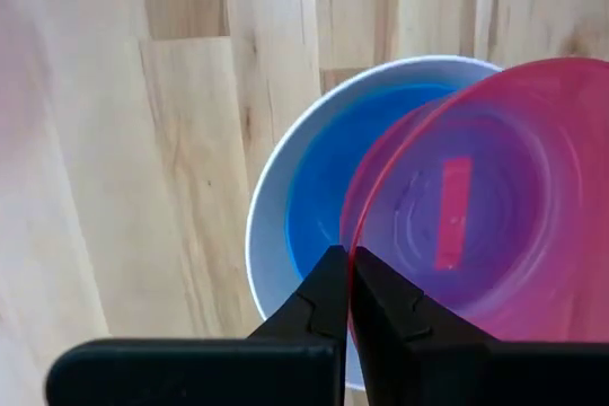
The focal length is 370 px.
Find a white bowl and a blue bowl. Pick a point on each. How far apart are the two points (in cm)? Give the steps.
White bowl: pixel (262, 227), depth: about 15.0 cm
Blue bowl: pixel (329, 192), depth: about 16.0 cm
Gap in the image plane: about 3.2 cm
Depth gap = 16.0 - 15.0 = 1.0 cm
Straight-line distance = sqrt(gap in the image plane^2 + depth gap^2) = sqrt(3.2^2 + 1.0^2) = 3.4 cm
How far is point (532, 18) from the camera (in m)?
0.202
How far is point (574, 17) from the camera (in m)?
0.206
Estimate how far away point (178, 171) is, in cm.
19.3
